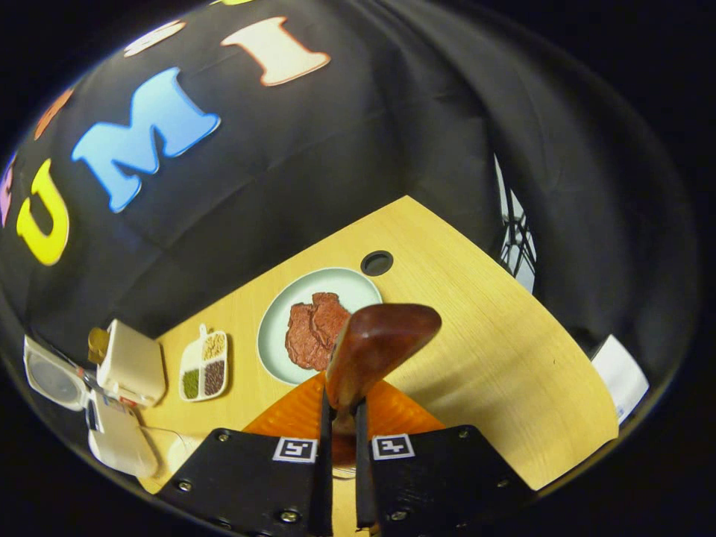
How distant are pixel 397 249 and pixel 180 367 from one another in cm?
52.1

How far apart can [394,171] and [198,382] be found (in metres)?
0.650

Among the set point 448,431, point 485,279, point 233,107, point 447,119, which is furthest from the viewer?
point 447,119

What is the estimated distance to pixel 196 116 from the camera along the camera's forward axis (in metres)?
0.302

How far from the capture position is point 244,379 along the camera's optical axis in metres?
0.304

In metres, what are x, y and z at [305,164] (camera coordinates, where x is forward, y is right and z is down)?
(0.455, -0.107, -0.250)

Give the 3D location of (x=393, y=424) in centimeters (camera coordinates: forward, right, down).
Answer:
(8.5, 1.7, 7.8)

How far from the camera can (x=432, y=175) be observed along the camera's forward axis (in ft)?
1.664

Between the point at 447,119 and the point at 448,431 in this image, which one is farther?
the point at 447,119

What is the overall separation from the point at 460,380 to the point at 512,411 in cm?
7.4

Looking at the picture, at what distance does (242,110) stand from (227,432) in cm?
53.9

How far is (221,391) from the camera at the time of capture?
0.941 feet

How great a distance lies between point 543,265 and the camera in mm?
495

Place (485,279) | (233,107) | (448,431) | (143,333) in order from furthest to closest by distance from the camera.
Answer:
(143,333) → (233,107) → (485,279) → (448,431)

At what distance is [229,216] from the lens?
0.465 m

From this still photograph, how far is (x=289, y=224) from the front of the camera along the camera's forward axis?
20.77 inches

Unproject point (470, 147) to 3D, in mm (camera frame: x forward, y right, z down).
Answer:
(438, 260, -312)

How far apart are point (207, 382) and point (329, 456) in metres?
0.375

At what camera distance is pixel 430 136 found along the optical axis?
442mm

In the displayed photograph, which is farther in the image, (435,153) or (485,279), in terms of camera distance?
(435,153)

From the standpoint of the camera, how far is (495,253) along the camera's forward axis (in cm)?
71.8

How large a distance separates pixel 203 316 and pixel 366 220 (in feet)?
1.419

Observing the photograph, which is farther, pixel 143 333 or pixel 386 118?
pixel 143 333
